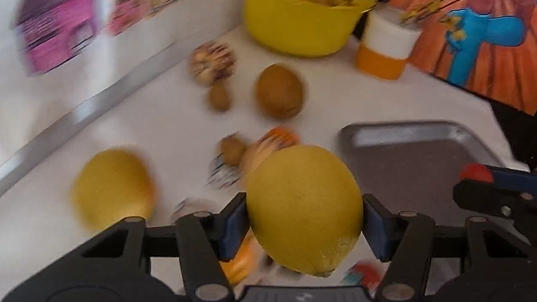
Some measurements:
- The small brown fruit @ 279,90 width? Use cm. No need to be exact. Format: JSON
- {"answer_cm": 5}
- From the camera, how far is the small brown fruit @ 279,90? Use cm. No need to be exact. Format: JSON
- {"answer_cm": 31}
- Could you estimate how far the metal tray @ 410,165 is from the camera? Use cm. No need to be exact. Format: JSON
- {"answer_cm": 32}
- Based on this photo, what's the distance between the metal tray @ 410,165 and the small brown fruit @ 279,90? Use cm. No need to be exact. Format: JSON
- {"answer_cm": 16}
